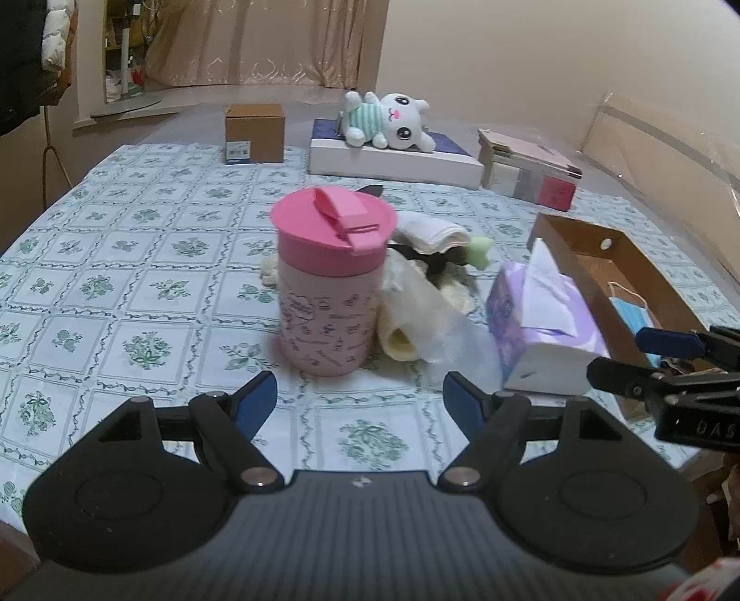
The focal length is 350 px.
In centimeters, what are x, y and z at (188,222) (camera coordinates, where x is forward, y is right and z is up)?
(43.8, -25.8, 11.0)

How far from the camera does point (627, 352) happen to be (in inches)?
11.58

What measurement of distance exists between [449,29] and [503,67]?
1.044ft

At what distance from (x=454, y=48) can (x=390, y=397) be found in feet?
5.024

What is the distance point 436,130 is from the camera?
1117 millimetres

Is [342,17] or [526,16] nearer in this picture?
[526,16]

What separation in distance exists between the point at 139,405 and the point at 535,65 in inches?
73.41

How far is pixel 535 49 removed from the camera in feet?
3.913

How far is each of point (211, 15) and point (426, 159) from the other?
1950mm

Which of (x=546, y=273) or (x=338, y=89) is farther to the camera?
(x=338, y=89)

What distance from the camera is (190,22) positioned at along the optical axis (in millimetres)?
1386

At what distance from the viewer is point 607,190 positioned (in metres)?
1.016

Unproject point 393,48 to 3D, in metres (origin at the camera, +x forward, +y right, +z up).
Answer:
(1.176, 0.105, 1.057)

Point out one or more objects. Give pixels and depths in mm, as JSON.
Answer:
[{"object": "blue face mask", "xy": [632, 310], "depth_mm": 431}, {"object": "patterned tablecloth", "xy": [115, 259], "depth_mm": 352}, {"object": "pink tumbler", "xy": [332, 287], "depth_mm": 235}, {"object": "plush toy", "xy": [388, 121], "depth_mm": 599}, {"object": "cardboard tray", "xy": [597, 259], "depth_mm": 538}, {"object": "purple tissue box", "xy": [541, 324], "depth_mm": 275}]

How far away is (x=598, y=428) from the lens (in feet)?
0.243

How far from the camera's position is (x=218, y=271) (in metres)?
0.371

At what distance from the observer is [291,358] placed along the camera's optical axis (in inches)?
11.55

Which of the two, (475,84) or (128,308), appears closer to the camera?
(128,308)
